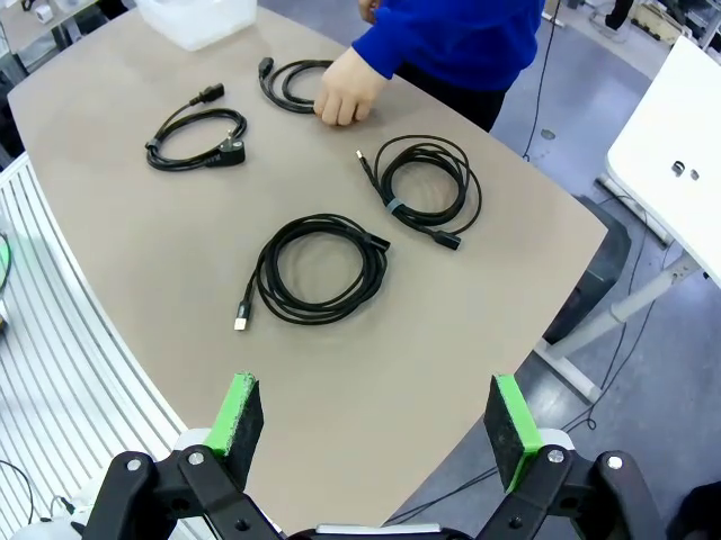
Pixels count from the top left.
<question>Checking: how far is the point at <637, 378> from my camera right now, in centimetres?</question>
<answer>132</answer>
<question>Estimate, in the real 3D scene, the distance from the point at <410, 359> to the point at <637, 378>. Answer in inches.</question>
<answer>55</answer>
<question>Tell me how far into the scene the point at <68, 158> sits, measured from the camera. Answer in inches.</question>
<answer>22</answer>
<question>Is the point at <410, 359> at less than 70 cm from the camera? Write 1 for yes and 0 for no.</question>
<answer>1</answer>
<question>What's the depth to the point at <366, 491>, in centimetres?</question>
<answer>39</answer>
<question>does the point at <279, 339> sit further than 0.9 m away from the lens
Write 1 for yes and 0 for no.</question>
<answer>0</answer>
